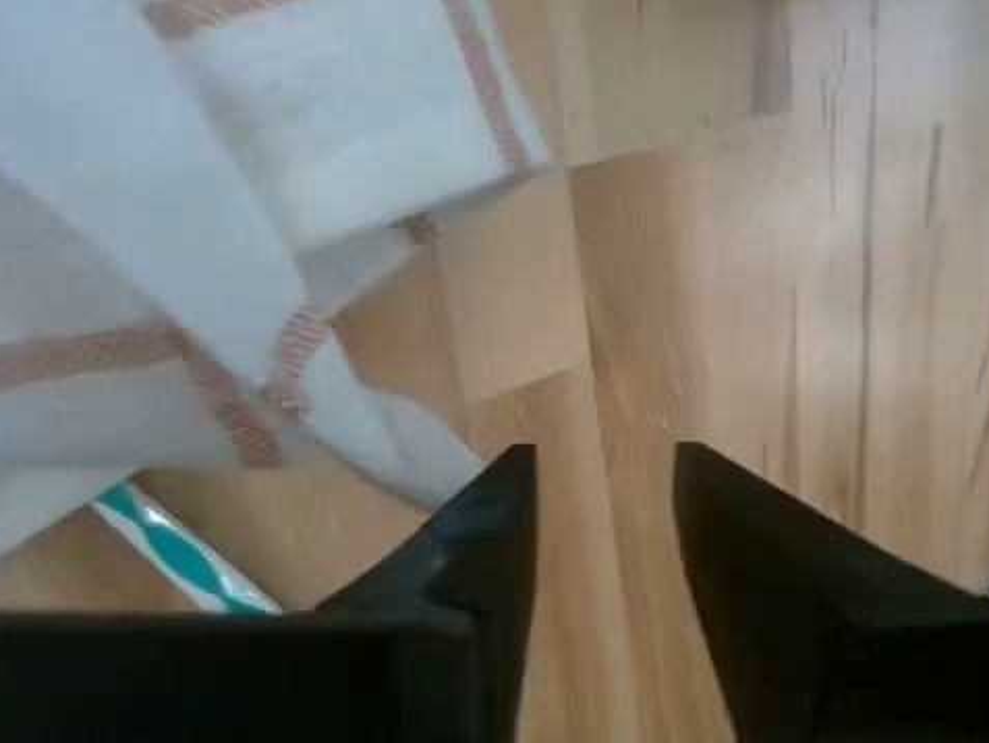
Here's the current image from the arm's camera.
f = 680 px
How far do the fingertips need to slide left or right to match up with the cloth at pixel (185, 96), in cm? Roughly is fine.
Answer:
I'd say 7 centimetres left.
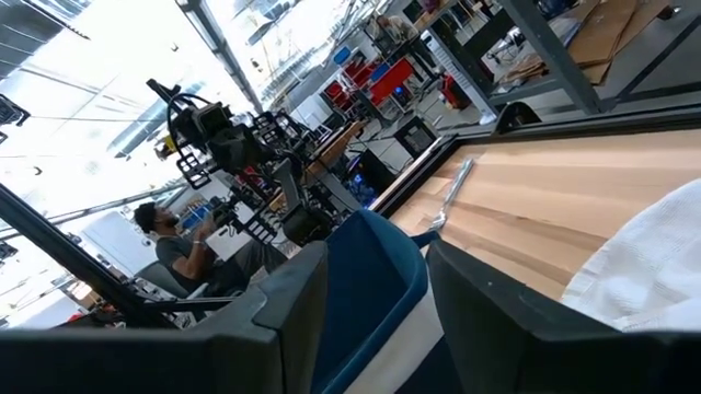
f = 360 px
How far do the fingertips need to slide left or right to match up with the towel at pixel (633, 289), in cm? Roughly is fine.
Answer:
I'd say 20 centimetres right.
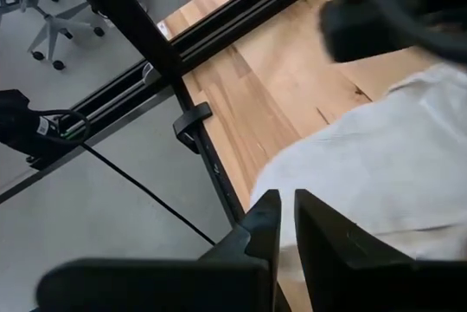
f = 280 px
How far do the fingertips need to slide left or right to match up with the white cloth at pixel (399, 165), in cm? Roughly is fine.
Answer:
I'd say 12 centimetres right.
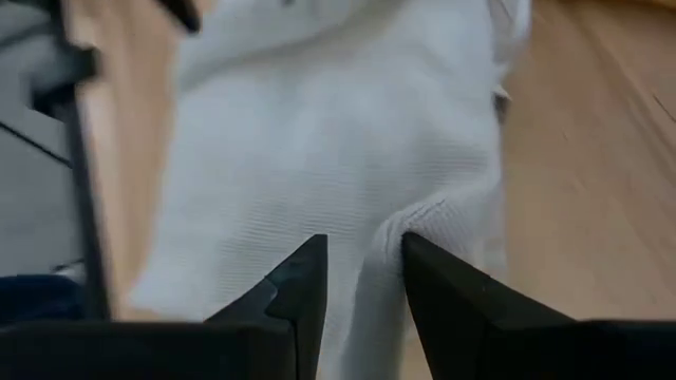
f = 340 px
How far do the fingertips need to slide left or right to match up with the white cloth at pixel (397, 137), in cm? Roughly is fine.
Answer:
I'd say 1 centimetre right.
